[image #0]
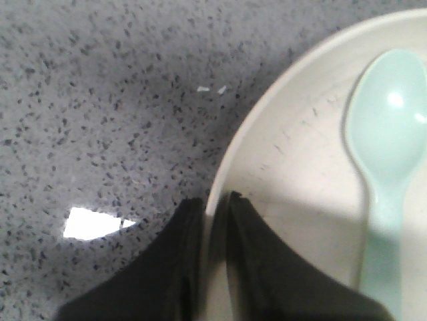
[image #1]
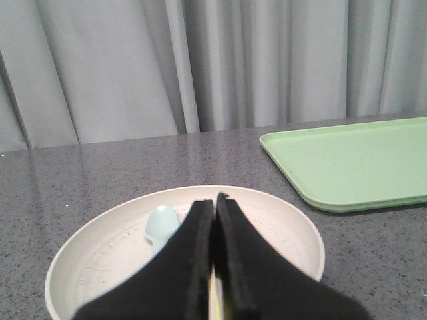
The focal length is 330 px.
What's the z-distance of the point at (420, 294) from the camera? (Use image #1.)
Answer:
22 cm
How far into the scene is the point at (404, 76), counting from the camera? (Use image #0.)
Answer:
14 cm
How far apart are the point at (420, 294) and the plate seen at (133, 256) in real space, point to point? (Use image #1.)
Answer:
22 cm
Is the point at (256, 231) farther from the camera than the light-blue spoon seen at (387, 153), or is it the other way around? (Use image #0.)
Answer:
The light-blue spoon seen at (387, 153)
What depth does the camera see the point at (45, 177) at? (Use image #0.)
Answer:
13 cm
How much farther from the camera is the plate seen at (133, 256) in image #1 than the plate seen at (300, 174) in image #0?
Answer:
14 cm
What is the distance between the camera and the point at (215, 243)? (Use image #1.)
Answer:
11 cm
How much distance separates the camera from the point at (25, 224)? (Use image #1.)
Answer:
36 cm
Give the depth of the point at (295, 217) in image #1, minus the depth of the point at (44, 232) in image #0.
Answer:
15 cm
